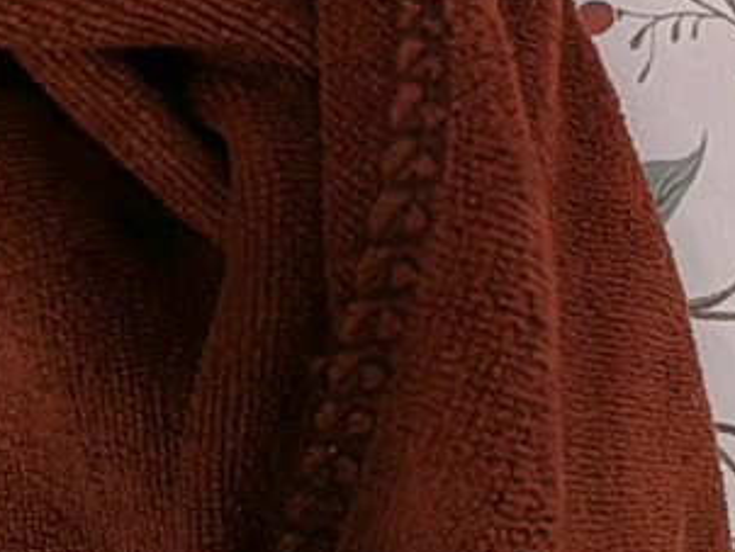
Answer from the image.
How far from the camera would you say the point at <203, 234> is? Its depth is about 100 millimeters.
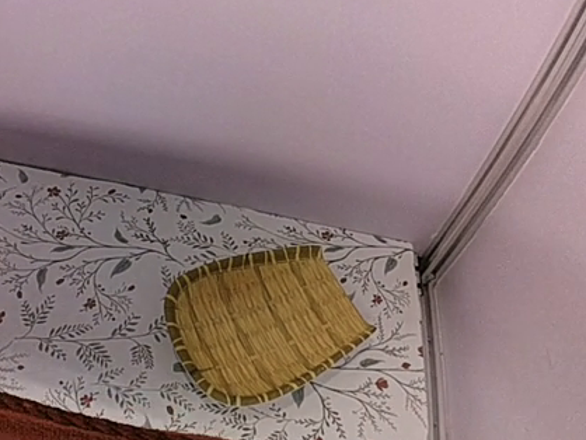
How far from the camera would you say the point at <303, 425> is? Its depth is about 459 millimeters.
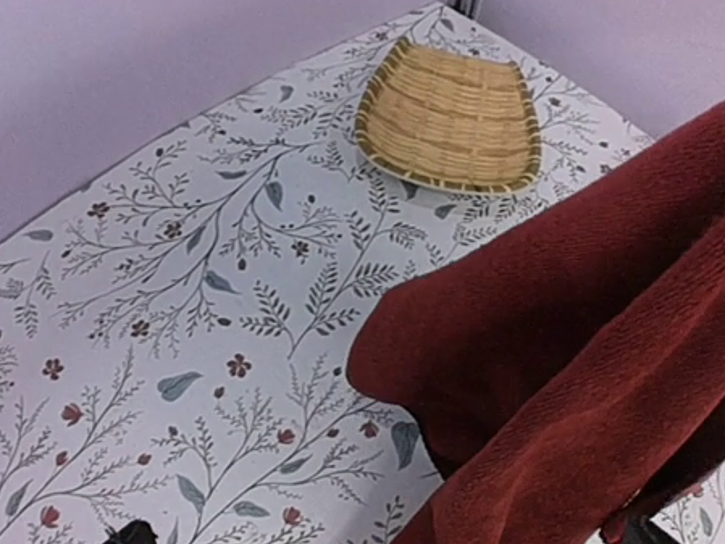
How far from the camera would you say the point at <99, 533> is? Its depth is about 300 millimeters.
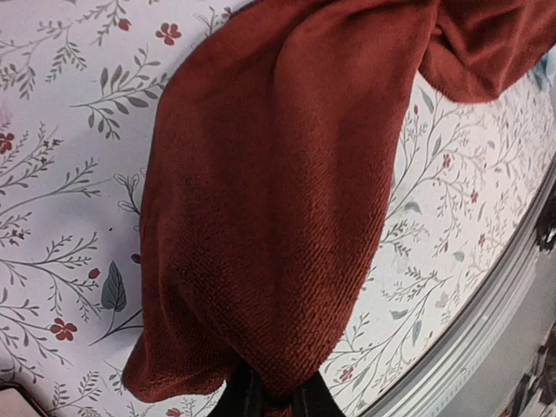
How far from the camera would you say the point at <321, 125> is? Its depth is about 149 millimeters.
